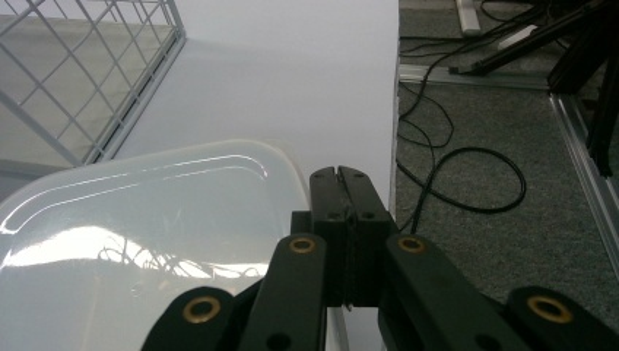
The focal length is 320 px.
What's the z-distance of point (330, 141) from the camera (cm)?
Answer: 21.9 cm
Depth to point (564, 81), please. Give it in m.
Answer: 1.074 m
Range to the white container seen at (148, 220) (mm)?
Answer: 179 mm
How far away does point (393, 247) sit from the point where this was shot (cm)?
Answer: 7.0 cm
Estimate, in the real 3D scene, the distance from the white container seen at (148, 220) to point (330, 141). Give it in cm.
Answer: 12.3 cm
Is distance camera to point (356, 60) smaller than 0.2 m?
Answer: no
